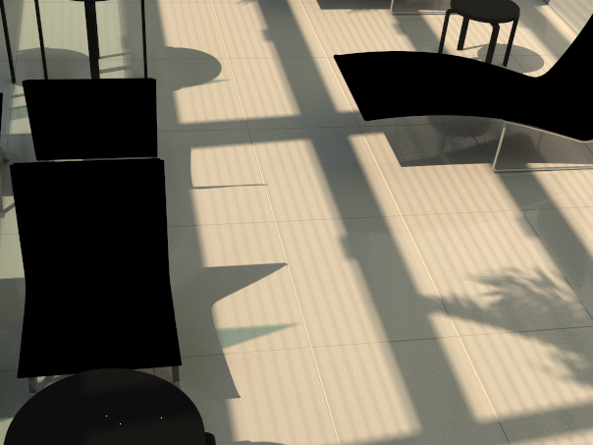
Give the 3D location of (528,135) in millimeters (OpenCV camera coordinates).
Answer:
(1726, -637, 6503)

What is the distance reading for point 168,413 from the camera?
300 cm

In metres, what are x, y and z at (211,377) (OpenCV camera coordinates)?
(-0.42, 0.77, 4.21)

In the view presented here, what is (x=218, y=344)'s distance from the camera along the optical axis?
4413mm

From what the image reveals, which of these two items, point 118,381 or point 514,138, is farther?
point 514,138

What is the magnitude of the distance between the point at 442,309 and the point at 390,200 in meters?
1.08

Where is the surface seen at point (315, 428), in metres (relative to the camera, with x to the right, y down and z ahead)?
(0.09, 0.98, 3.99)

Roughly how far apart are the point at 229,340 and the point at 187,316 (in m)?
0.29

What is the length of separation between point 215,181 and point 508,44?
122 inches

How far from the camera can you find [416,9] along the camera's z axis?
8301mm

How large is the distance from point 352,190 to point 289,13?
2849mm

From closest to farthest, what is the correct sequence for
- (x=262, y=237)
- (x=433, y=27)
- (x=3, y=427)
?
(x=3, y=427), (x=262, y=237), (x=433, y=27)

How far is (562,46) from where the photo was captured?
7.87 m

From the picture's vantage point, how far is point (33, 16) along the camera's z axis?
296 inches

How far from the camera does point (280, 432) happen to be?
3947mm

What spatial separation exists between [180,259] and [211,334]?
66 centimetres

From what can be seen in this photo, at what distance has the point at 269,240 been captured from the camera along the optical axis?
5.18m

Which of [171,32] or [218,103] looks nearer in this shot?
[218,103]

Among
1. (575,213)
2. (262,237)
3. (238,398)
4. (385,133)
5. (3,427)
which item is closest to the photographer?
(3,427)

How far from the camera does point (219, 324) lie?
4.53 meters

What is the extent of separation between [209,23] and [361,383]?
14.4ft

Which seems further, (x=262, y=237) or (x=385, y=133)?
(x=385, y=133)

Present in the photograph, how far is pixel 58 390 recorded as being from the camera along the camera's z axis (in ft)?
9.99
